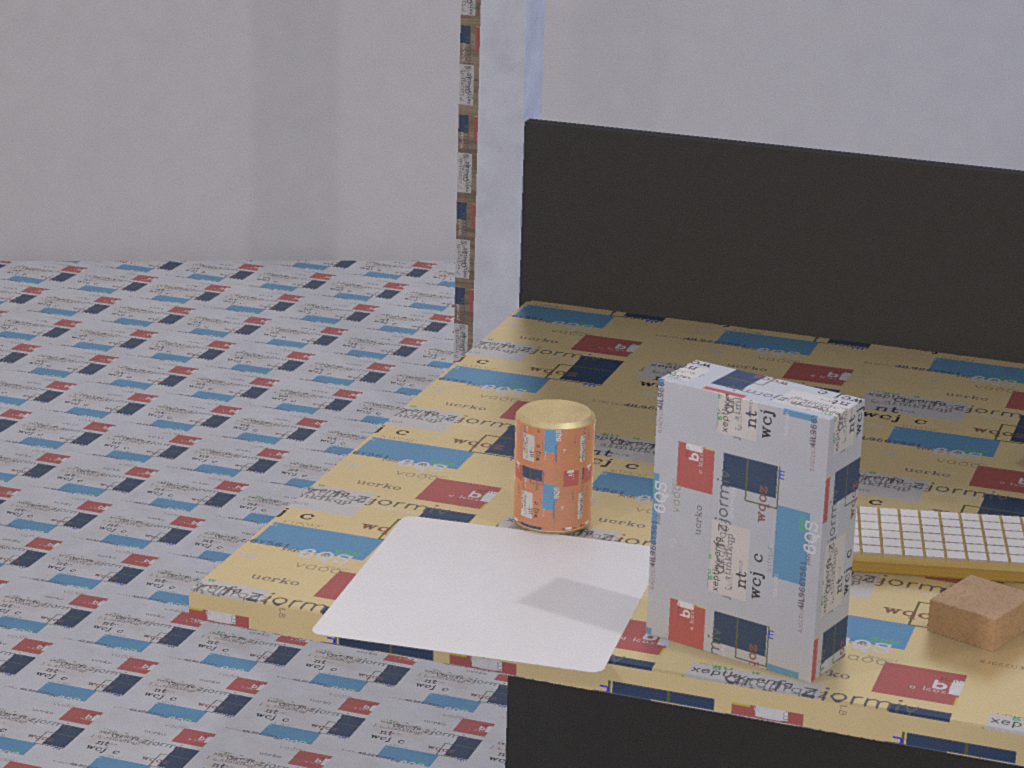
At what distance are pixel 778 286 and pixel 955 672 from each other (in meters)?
0.909

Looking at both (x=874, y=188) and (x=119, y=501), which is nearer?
(x=874, y=188)

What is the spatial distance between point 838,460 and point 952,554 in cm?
31.4

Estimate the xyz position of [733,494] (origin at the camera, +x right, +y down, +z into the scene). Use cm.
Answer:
(18.1, 9.0, 203.4)

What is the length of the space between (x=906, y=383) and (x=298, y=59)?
10.216 ft

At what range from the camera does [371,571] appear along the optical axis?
7.314 ft

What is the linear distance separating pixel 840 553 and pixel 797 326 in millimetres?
901

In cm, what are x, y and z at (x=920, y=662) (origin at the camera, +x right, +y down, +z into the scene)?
(34.1, 23.3, 208.3)

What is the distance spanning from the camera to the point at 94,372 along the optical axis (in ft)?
16.453

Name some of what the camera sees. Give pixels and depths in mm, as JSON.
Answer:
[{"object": "can", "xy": [553, 466], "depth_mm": 2295}, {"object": "keyboard", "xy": [938, 544], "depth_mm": 2281}]

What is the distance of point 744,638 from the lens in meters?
2.065

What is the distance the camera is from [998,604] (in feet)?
6.975

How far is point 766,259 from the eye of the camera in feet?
9.507

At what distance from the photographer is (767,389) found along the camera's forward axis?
2027mm

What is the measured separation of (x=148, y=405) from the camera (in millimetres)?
4841

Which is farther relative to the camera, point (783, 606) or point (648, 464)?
point (648, 464)

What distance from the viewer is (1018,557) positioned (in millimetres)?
2258

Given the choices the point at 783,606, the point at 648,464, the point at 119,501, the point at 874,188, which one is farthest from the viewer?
the point at 119,501
